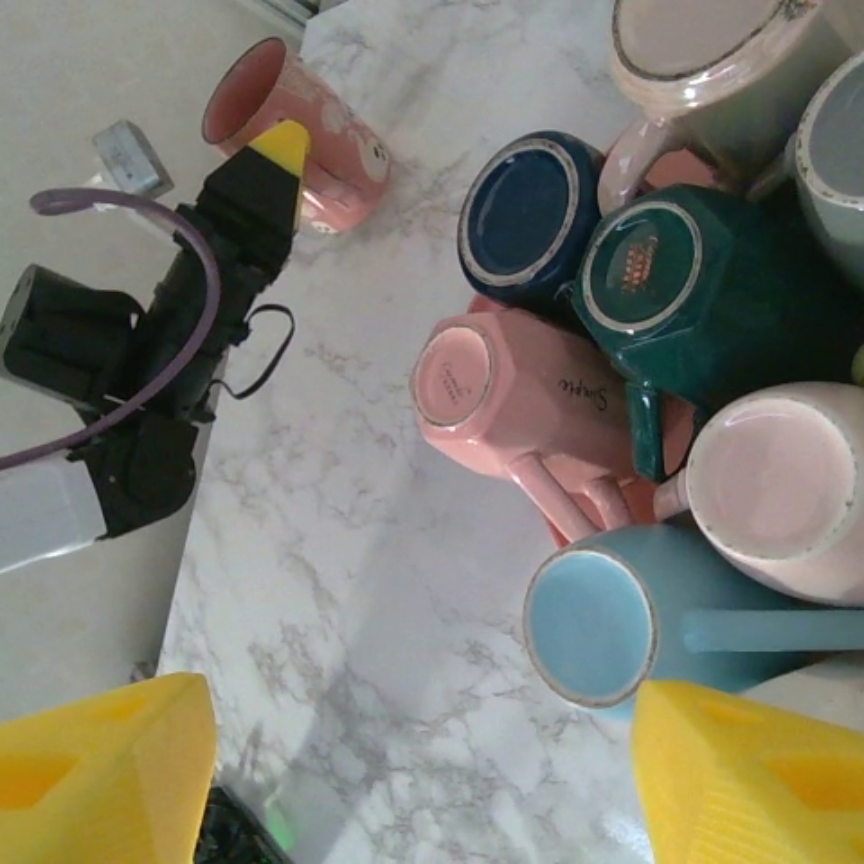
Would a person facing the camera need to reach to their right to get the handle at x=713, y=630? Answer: no
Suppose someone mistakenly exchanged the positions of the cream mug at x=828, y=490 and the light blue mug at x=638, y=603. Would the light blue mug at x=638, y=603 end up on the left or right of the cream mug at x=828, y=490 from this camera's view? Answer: right
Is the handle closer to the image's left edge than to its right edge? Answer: no
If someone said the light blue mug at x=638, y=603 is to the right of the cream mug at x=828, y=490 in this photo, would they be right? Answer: no
